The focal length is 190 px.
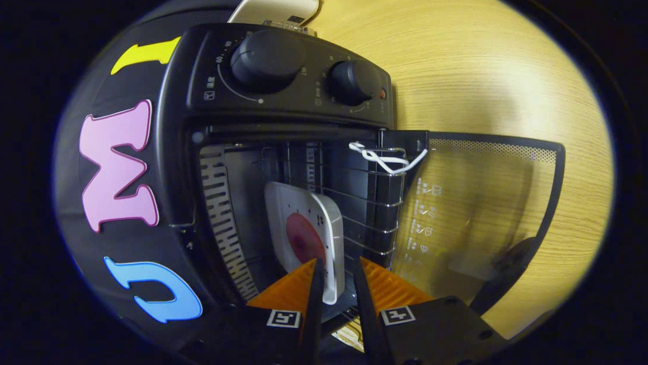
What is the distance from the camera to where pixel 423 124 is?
0.528ft

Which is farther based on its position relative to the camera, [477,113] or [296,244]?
[296,244]

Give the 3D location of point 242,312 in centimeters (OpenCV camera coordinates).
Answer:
(-3.9, 6.8, 6.2)

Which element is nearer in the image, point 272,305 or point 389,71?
point 272,305

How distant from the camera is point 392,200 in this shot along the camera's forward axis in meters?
0.152

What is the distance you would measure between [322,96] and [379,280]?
137mm

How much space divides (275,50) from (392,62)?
159mm

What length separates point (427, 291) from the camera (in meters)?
0.183

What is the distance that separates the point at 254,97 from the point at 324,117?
45 mm

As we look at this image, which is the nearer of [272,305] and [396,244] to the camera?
[272,305]

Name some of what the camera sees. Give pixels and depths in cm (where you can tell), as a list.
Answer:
- light wooden table (484, 69)
- black toaster oven (284, 76): 7.5 cm
- wire rack (370, 198)
- white square plate (308, 210)

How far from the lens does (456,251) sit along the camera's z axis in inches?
6.05

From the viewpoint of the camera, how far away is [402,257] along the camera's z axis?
204 millimetres

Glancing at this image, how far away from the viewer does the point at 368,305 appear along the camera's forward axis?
7.5 centimetres

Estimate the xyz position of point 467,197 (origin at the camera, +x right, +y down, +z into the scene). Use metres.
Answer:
(0.132, 0.016, 0.141)

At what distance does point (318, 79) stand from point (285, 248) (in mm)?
245

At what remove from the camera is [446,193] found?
0.156m

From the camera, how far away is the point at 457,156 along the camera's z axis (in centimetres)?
14.2
